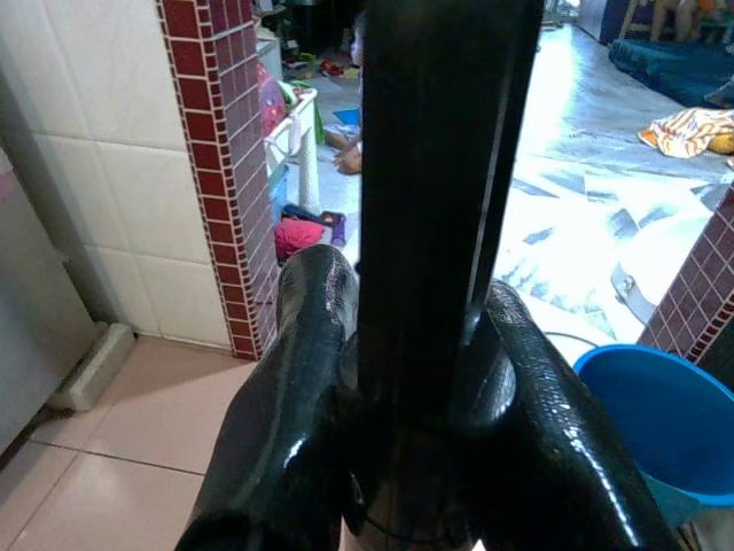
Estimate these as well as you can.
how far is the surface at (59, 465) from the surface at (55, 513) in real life About 9.2 centimeters.
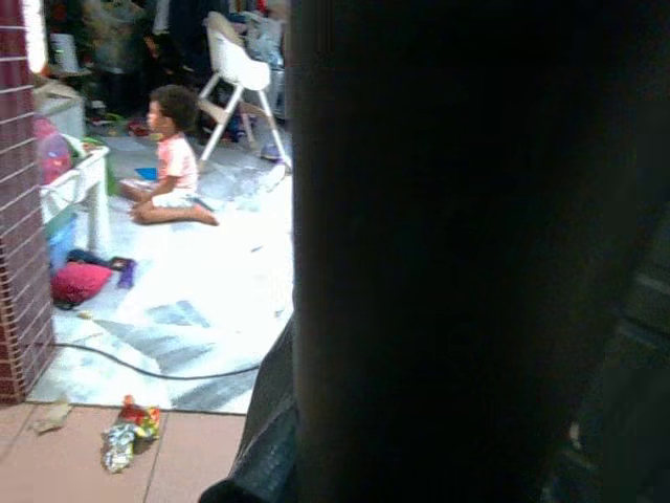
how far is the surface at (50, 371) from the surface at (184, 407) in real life About 35.1 centimeters.
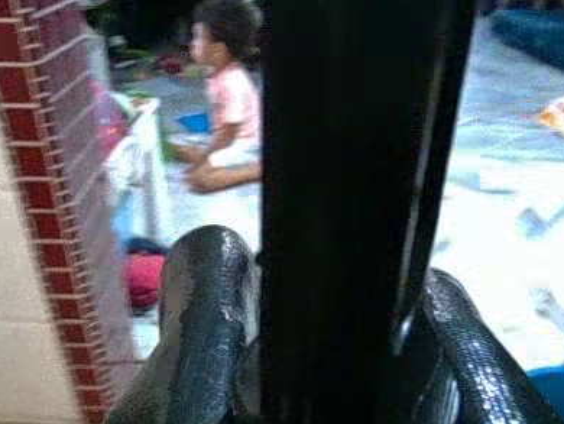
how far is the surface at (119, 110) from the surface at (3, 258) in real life About 45.0 centimeters.
